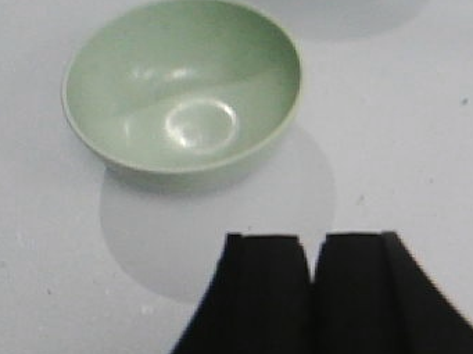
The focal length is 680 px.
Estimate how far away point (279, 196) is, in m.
0.40
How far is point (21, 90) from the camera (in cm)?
45.3
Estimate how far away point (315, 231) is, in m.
0.39
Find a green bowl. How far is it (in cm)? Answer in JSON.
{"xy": [182, 92], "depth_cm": 45.8}
